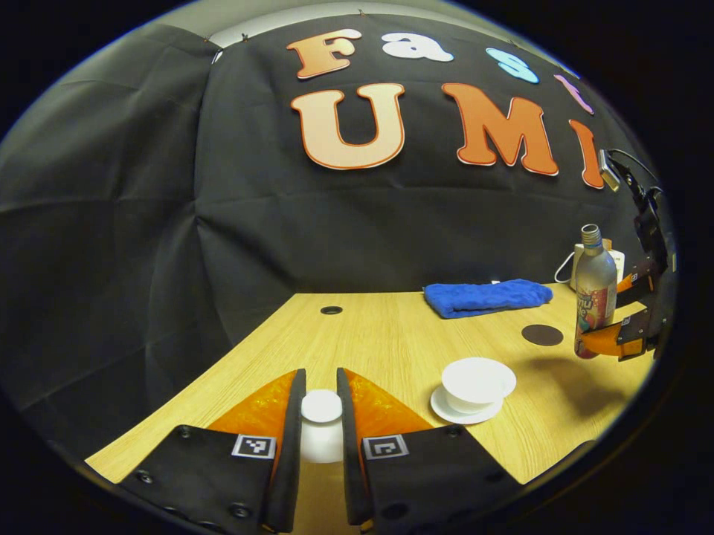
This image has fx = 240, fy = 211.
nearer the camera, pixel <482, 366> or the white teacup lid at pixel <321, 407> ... The white teacup lid at pixel <321, 407>.
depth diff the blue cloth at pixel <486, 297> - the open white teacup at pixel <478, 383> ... 0.30 metres.
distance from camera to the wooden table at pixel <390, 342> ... 0.42 metres.
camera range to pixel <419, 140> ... 0.55 metres.
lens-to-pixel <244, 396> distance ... 0.24 metres.
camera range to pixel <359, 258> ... 0.66 metres.
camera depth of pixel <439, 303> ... 0.53 metres.
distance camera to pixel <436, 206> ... 0.60 metres.
